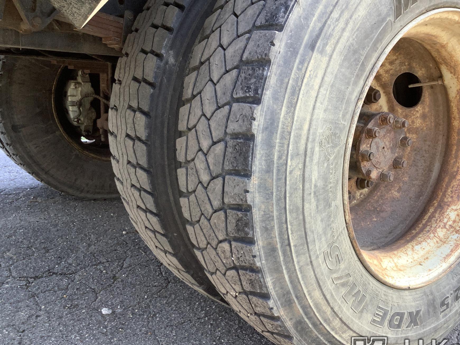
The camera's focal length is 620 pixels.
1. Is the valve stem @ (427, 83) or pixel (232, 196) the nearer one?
pixel (232, 196)
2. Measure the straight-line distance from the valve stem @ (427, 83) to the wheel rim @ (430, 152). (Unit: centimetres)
15.9
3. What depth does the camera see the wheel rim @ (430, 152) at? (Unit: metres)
1.395
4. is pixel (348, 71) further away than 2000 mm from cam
no
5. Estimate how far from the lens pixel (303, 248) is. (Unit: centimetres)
101.2
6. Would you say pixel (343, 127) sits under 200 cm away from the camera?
yes
